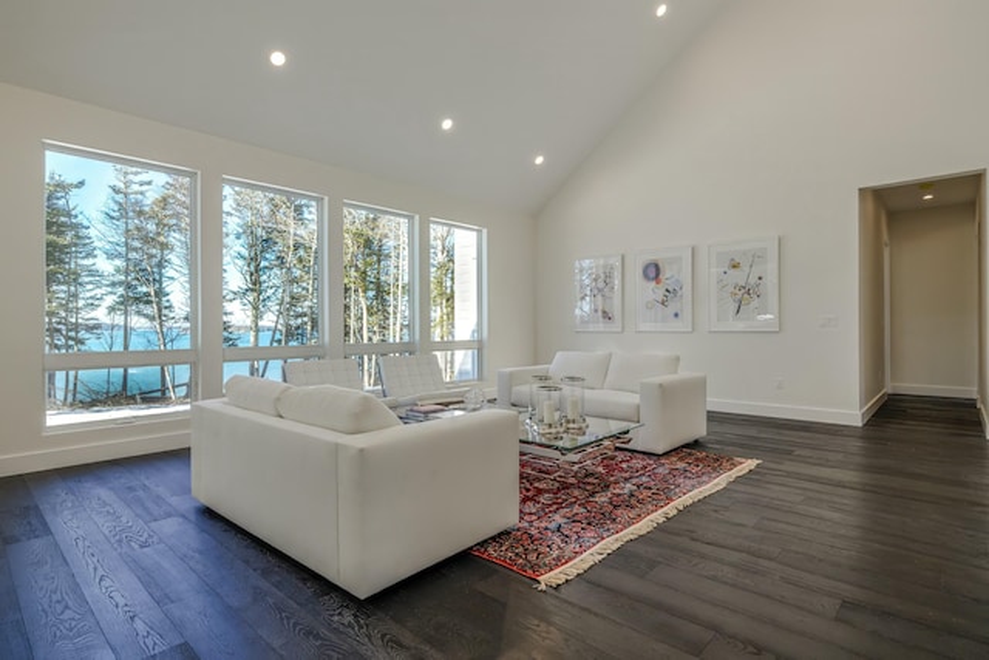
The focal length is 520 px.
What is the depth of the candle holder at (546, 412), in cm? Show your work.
Endpoints: (548, 384), (550, 440)
Real size ≈ 37.9 cm
Size in the image = sqrt((550 - 548)^2 + (440 - 384)^2) = 56 px
Distance = focal length * real size / size in the image = 520 * 37.9 / 56 = 351.9 cm
